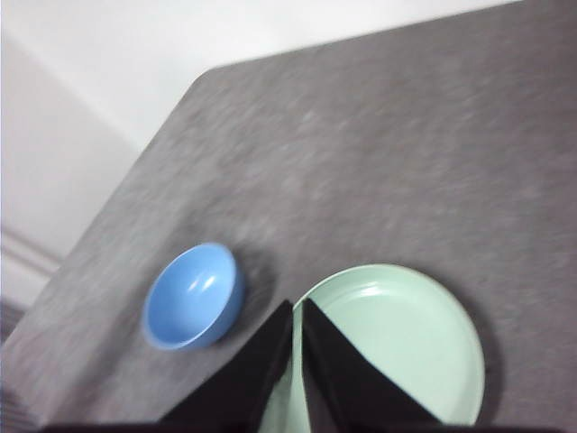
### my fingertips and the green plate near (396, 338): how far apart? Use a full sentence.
The gap from the gripper tips to the green plate is around 0.299 metres.

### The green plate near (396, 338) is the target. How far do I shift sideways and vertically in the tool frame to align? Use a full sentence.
To line the gripper up with the green plate near (396, 338) in its own frame, it should move 0.096 metres to the right and 0.180 metres down.

